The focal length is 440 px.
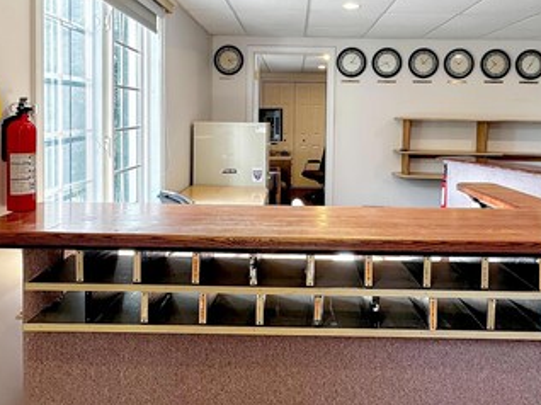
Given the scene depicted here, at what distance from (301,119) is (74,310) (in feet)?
24.4

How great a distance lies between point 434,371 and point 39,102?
5.04 ft

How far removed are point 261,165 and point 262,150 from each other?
0.46 ft

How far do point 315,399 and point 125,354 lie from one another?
1.77 ft

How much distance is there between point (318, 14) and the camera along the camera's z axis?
3.45 m

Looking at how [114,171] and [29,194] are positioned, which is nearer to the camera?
[29,194]

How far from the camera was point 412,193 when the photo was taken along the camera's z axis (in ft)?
16.1

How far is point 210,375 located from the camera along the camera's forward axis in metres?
1.32

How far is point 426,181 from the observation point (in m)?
4.89

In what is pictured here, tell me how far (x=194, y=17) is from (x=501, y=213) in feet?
10.5

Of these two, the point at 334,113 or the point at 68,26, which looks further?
the point at 334,113

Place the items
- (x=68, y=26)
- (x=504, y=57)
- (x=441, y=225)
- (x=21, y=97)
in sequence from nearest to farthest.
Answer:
(x=441, y=225), (x=21, y=97), (x=68, y=26), (x=504, y=57)

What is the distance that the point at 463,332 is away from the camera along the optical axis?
1220mm

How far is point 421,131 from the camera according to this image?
4.72 meters

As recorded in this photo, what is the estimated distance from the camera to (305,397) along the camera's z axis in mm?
1322

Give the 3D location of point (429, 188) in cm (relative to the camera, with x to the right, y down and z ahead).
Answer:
(181, -21, 492)

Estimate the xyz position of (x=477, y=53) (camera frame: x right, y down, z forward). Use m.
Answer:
(2.27, -1.65, 4.48)

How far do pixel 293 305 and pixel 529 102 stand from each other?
448 cm

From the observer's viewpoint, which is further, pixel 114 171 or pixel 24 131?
pixel 114 171

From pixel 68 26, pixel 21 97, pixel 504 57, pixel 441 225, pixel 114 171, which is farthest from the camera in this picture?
pixel 504 57

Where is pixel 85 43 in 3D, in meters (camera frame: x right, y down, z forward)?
(-0.95, -0.84, 2.20)

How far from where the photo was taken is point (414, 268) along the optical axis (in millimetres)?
1283

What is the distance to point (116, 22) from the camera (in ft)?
7.84
